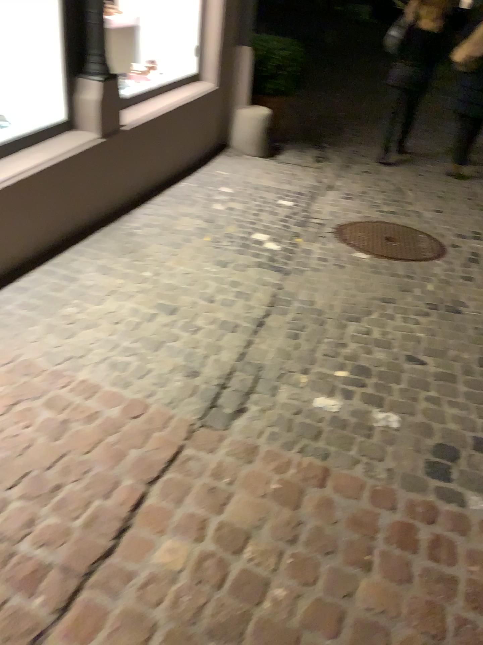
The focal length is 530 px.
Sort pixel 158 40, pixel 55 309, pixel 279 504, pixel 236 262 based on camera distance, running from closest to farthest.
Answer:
pixel 279 504
pixel 55 309
pixel 236 262
pixel 158 40

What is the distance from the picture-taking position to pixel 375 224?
3861 millimetres

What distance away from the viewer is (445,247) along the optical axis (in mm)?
3615

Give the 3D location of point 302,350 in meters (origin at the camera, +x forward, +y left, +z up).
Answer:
(2.30, -0.27, -0.15)

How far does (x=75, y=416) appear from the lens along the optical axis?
5.78 feet

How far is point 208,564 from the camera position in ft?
4.45

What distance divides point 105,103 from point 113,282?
1.14 m

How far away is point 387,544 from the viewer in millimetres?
1456

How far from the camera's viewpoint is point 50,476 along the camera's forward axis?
154cm

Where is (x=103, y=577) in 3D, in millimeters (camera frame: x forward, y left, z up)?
(1305, 338, -642)

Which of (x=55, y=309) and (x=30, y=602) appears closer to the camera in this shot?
(x=30, y=602)

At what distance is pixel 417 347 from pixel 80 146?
6.62 feet

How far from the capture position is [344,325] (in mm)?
2514

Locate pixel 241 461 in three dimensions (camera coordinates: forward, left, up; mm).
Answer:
(1695, -3, -464)

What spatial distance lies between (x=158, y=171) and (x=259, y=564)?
10.3ft

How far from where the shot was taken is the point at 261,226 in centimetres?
357

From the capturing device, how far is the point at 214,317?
96.8 inches

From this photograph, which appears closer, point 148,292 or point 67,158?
point 148,292

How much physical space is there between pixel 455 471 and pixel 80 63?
276 centimetres

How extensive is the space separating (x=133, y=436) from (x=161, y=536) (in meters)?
0.39

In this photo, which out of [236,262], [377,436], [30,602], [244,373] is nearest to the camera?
[30,602]

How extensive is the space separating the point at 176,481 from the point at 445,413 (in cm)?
104

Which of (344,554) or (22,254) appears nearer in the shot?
(344,554)
